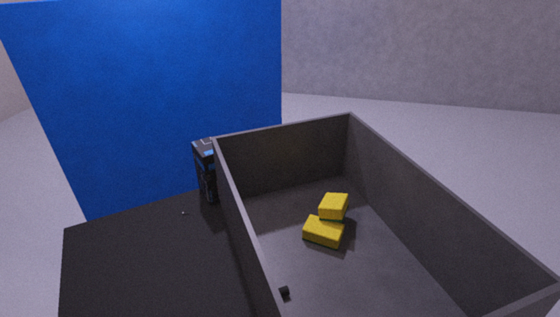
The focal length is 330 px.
From the camera, how far is the box seen at 206,170 in mm? Number only.
Answer:
860
Find out if the spot at pixel 300,155 is farther than 2100 millimetres from the camera
Answer:
no
From the camera's point of view, is the spot at pixel 527,259 or the sponge seen at 323,232 farther away?
Answer:
sponge seen at 323,232
Which is the far one, the spot at pixel 282,211 or the spot at pixel 458,302?
Answer:
spot at pixel 282,211
please estimate depth for the spot at pixel 340,166
[mm] Number only.
Answer:
1018
Quick check: how far is the box seen at 206,170 from the sponge seen at 323,232 in mm? Number only.
Answer:
341
In this picture, how far from the camera is the spot at pixel 314,211 in mm? Number only.
Answer:
902
From this vantage point, how far off is the spot at pixel 183,201 in mm? Number only.
Answer:
947
